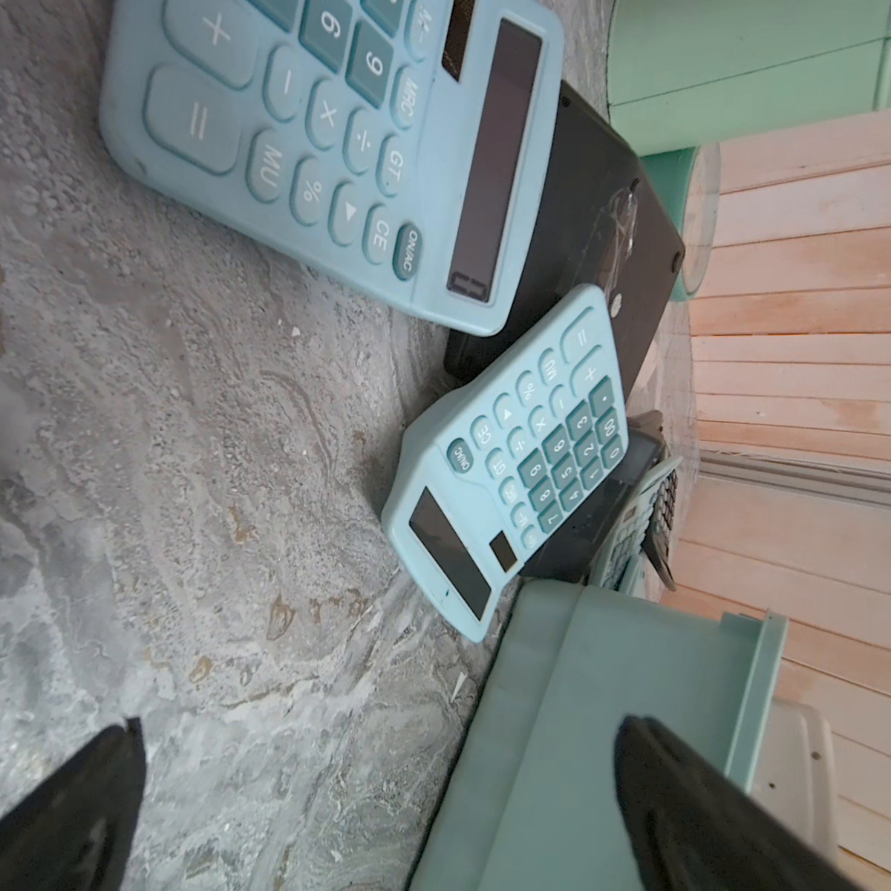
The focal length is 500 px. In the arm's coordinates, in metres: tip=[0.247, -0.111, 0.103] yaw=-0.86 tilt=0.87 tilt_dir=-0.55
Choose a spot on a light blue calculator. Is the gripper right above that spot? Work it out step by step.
Light blue calculator: at (350, 128)
Going straight down, the gripper lands at: (159, 584)
Gap right in the image ≈ 0.060 m
Gap up in the image ≈ 0.126 m
Image right, in the arm's axes = (cos(yaw), sin(yaw)) = (cos(-0.86), sin(-0.86)) = (0.652, -0.758)
Image up, in the arm's axes = (-sin(yaw), cos(yaw)) = (0.758, 0.652)
Move = gap right × image right + gap up × image up = 0.060 × (0.652, -0.758) + 0.126 × (0.758, 0.652) = (0.135, 0.037) m
New position = tip + move = (0.247, -0.111) + (0.135, 0.037) = (0.382, -0.074) m
Distance to move = √(0.135² + 0.037²) = 0.140 m
Lined up (within 0.02 m)? 0.140 ≥ 0.02, so no
